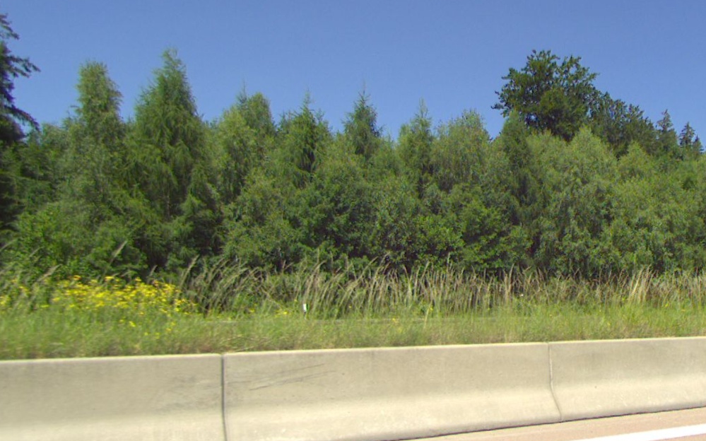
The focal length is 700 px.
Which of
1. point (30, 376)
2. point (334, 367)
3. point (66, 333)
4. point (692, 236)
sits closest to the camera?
point (30, 376)

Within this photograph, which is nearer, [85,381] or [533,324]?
[85,381]

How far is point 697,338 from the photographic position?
8346 millimetres

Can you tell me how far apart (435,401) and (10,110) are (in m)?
53.1

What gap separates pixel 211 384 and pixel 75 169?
35.7 meters

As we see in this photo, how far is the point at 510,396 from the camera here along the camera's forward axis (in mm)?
7044

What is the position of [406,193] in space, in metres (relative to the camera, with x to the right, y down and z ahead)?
(3.21, -1.53, 41.10)

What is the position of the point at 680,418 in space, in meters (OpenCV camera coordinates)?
(3.50, 2.03, 6.95)

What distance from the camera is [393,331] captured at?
6.94m

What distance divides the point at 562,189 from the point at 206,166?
22.8m

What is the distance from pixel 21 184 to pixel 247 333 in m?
38.9

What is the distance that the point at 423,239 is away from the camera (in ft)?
137

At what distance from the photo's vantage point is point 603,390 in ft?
24.7

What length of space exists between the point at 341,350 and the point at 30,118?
53379mm

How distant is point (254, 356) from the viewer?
6.15m

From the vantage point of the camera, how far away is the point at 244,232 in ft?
131

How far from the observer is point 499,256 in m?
43.4

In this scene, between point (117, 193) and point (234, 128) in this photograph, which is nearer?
point (117, 193)

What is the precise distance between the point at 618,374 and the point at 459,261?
112 ft

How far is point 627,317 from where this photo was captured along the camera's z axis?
8470 millimetres

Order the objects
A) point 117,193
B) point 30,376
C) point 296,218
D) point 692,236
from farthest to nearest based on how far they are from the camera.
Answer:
point 692,236 → point 296,218 → point 117,193 → point 30,376

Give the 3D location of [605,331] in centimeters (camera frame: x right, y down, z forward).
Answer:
(303, 127, 798)
